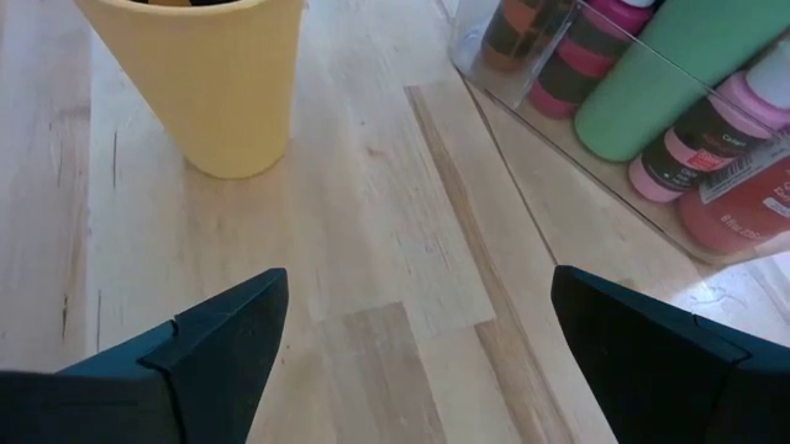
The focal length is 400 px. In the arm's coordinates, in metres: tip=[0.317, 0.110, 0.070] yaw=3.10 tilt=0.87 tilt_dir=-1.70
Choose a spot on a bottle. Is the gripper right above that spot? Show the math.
Bottle: at (714, 135)
Where the gripper would land: (397, 350)
Error right in the image ≈ 0.155 m
Error up in the image ≈ 0.099 m
Image right, in the arm's axes = (cos(yaw), sin(yaw)) = (cos(3.10), sin(3.10)) = (-0.999, 0.042)
Image up, in the arm's axes = (-sin(yaw), cos(yaw)) = (-0.042, -0.999)
Move = error right × image right + error up × image up = 0.155 × (-0.999, 0.042) + 0.099 × (-0.042, -0.999) = (-0.159, -0.092) m
Goal = tip + move = (0.317, 0.110) + (-0.159, -0.092) = (0.158, 0.018) m
Distance to move = √((-0.159)² + (-0.092)²) = 0.184 m
Lined up (within 0.02 m)? 0.184 ≥ 0.02, so no
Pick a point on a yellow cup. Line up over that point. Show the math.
Yellow cup: at (206, 56)
Where the gripper would land: (397, 350)
Error right in the image ≈ -0.073 m
Error up in the image ≈ 0.073 m
Image right, in the arm's axes = (cos(yaw), sin(yaw)) = (cos(3.10), sin(3.10)) = (-0.999, 0.042)
Image up, in the arm's axes = (-sin(yaw), cos(yaw)) = (-0.042, -0.999)
Move = error right × image right + error up × image up = -0.073 × (-0.999, 0.042) + 0.073 × (-0.042, -0.999) = (0.070, -0.076) m
Goal = tip + move = (0.317, 0.110) + (0.070, -0.076) = (0.387, 0.034) m
Distance to move = √(0.070² + (-0.076)²) = 0.103 m
Lined up to begin with (within 0.02 m)? 0.103 ≥ 0.02, so no
